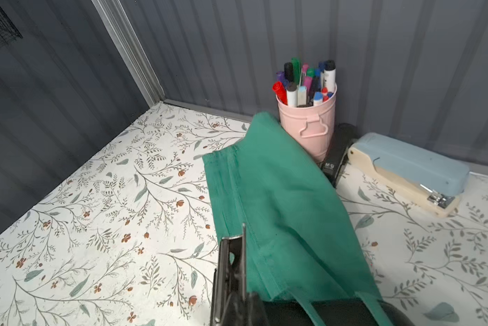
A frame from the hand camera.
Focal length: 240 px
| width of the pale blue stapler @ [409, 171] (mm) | 65 |
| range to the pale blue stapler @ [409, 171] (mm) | 317 |
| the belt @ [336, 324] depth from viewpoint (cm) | 20.2 |
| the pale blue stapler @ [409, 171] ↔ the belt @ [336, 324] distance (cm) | 21.9 |
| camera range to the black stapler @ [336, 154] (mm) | 375 |
